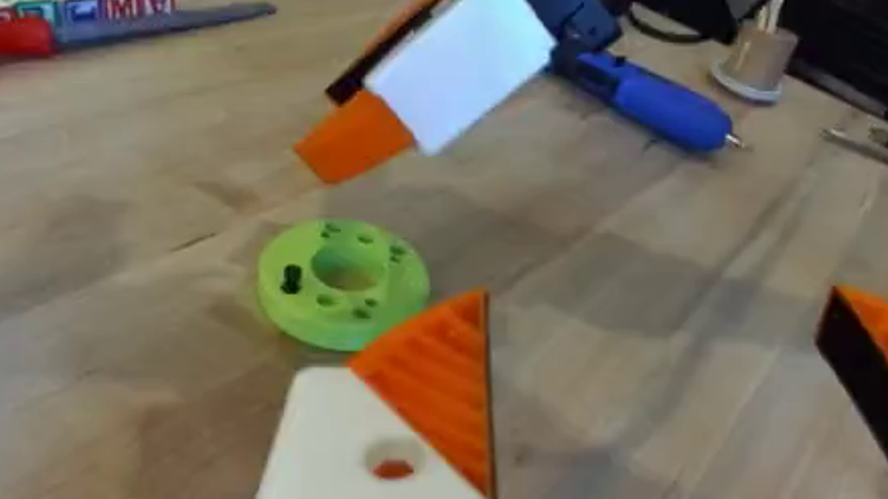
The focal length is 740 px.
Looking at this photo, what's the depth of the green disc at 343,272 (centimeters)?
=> 40.4 cm
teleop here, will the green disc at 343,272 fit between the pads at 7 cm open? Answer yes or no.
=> No
